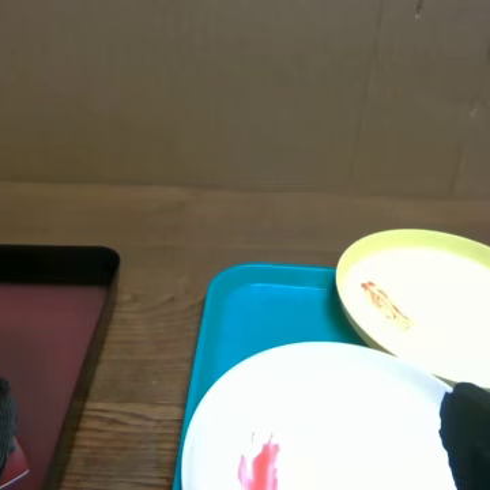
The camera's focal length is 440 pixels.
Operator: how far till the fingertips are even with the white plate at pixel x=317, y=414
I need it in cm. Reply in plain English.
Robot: The white plate at pixel x=317, y=414 is 13.8 centimetres ahead.
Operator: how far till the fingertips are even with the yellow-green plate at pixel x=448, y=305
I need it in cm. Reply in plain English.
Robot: The yellow-green plate at pixel x=448, y=305 is 25.5 centimetres ahead.
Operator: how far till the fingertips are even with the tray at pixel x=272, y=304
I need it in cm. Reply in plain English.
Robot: The tray at pixel x=272, y=304 is 26.1 centimetres ahead.
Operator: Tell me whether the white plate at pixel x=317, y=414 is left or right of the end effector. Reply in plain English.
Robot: The answer is right.
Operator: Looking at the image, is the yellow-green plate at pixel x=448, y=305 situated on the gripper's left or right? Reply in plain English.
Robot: Going by the photo, right.
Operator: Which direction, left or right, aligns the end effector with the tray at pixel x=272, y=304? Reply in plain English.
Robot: Right!
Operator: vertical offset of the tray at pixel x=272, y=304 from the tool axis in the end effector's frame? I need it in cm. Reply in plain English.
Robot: In the gripper frame, the vertical correction needed to align with the tray at pixel x=272, y=304 is 14.7 centimetres down.
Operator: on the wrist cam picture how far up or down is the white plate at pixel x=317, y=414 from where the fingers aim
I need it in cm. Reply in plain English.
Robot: Approximately 15.1 centimetres down.
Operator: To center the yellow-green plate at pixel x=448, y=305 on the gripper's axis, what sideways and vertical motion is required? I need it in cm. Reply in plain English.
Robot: The gripper should go 19.2 centimetres right and 14.5 centimetres down.
